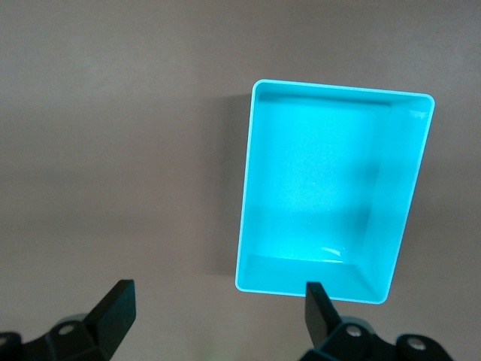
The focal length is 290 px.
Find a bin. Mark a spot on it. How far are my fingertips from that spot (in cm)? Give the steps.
Where the fingertips would meet: pixel (223, 287), depth ≈ 16.4 cm
Bin: pixel (316, 172), depth ≈ 45.5 cm
Forward = object depth − fingertip depth = 45.5 − 16.4 = 29.1 cm
Right of the fingertips ≈ 12.6 cm
Down from the fingertips ≈ -7.4 cm
Straight-line distance = √(forward² + right² + down²) = √(29.1² + 12.6² + (-7.4)²) = 32.6 cm
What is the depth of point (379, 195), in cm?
44.4
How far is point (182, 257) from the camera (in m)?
0.49
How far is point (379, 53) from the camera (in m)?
0.40
